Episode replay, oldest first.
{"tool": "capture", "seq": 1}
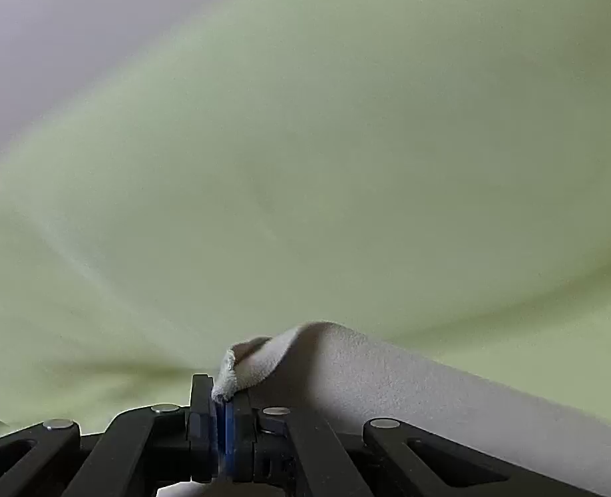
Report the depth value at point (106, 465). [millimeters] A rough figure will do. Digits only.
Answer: 68
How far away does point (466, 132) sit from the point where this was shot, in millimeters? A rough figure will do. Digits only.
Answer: 395
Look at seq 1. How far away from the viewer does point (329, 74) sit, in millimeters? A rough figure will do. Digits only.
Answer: 402
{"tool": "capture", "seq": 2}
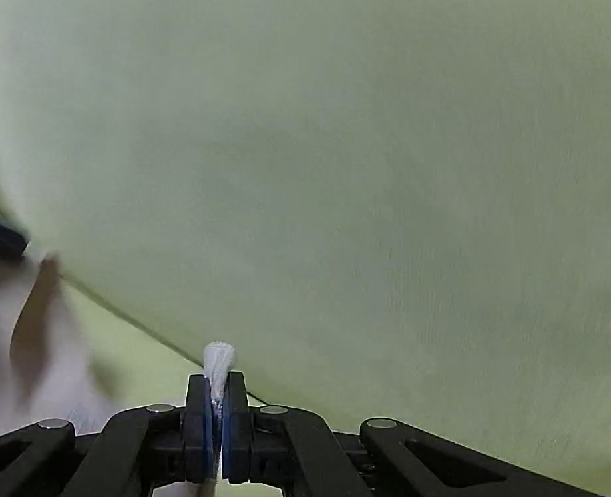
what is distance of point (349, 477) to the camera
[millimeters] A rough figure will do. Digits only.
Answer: 71
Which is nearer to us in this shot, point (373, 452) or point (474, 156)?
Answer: point (373, 452)
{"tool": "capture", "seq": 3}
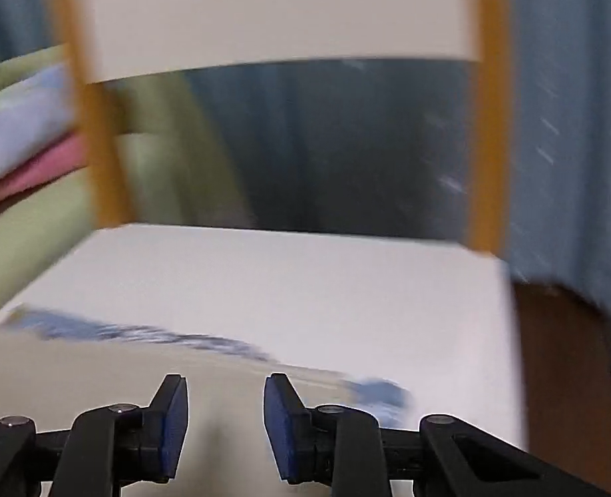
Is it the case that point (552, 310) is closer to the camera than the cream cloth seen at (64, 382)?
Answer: No
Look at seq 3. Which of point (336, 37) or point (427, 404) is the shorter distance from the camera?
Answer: point (427, 404)
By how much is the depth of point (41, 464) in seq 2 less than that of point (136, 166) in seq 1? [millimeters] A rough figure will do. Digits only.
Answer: 436
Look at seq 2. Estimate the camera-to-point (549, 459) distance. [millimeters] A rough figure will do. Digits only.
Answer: 263
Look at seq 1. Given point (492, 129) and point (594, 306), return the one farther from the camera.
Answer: point (594, 306)
